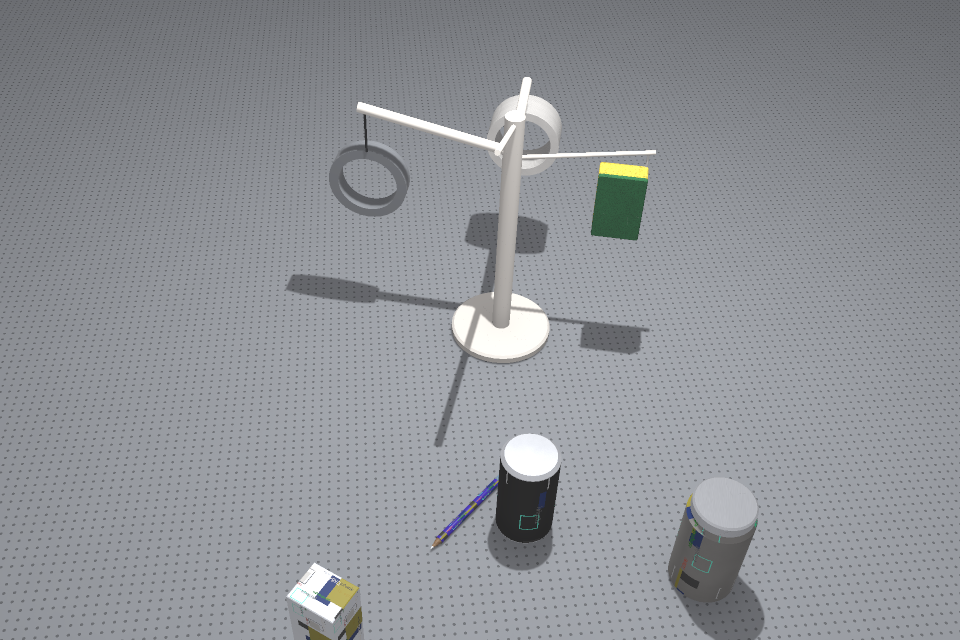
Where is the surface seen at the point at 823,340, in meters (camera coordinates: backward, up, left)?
(-1.353, -0.029, -0.487)

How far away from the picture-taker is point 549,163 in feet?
4.268

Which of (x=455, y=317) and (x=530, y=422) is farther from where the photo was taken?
(x=455, y=317)

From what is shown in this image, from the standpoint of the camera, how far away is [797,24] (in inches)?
82.56

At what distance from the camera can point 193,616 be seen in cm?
100.5

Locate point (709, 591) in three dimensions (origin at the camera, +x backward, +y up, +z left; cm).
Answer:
(-101.7, -29.0, -24.5)

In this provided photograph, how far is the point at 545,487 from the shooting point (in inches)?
40.06

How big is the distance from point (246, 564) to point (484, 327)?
0.461 m

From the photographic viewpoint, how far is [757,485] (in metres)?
1.159

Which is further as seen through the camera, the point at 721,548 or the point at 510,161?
the point at 510,161

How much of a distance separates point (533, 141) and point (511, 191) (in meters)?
0.566

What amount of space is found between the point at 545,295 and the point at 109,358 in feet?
2.007

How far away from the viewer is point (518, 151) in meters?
1.132

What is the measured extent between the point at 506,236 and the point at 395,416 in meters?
0.270

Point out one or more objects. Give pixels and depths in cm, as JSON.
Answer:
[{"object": "jar", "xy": [713, 539], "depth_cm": 95.9}]

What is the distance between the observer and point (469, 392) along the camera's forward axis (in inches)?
49.40

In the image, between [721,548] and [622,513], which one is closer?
[721,548]

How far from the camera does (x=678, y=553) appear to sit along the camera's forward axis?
1.018 m
